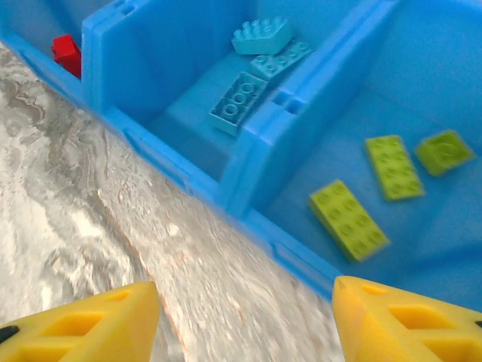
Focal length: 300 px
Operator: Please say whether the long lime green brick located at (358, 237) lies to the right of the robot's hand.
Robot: Yep
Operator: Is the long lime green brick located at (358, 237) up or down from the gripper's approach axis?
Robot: In the gripper's own frame, the vertical direction toward the long lime green brick located at (358, 237) is down.
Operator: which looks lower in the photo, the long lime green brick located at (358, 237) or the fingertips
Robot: In the photo, the fingertips appear lower than the long lime green brick located at (358, 237).
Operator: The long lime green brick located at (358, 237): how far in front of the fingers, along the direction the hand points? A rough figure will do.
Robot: The long lime green brick located at (358, 237): 13 centimeters.
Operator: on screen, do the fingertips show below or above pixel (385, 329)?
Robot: In the frame, the fingertips are above pixel (385, 329).
